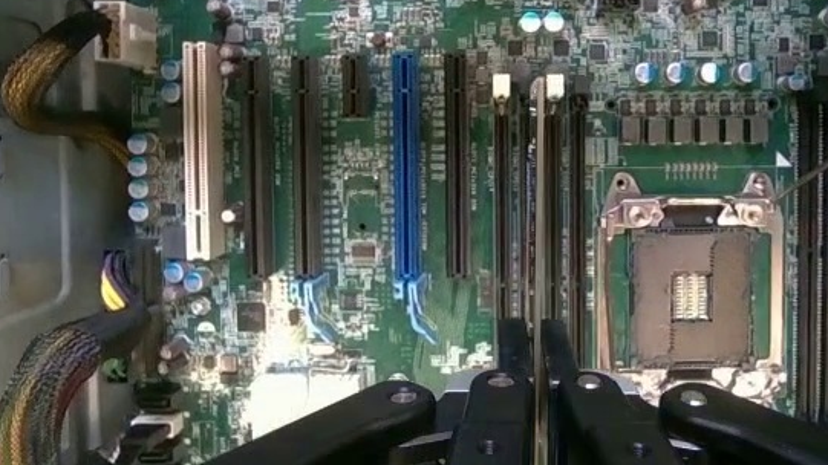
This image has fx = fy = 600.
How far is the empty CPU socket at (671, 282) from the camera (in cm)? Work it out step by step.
True size ≈ 7.5 cm
Endpoints: (602, 282), (782, 282)
Size in the image = 782 − 602 = 180 px
Depth = focal length × true size ÷ size in the image = 600 × 7.5 ÷ 180 = 25.0 cm
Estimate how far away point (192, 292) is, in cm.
25.2
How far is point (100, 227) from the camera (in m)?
0.239
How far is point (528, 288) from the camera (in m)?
0.248
